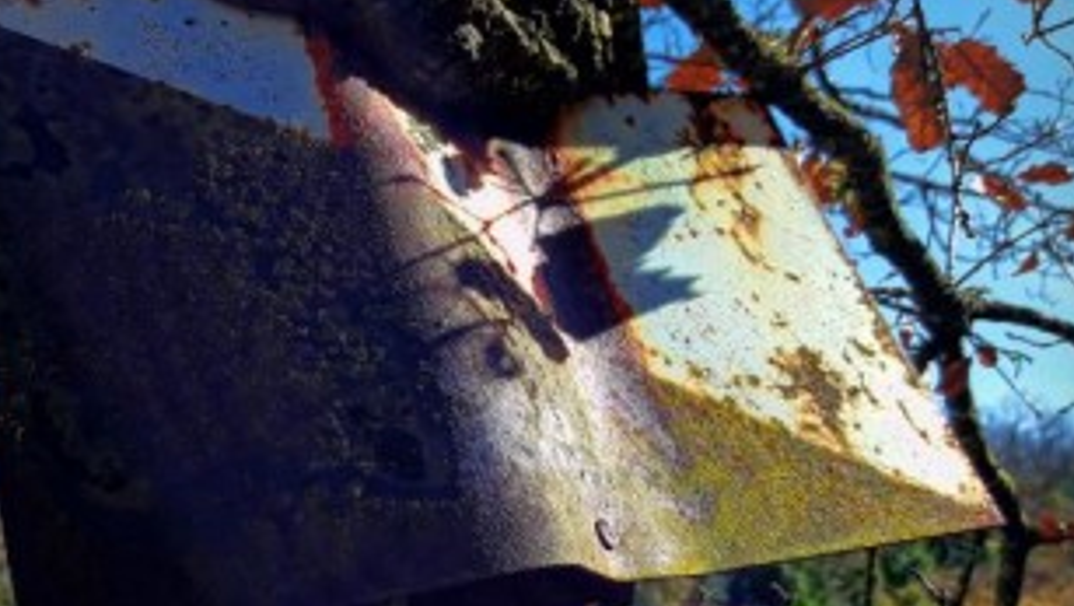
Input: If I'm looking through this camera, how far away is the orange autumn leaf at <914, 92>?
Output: 438 millimeters
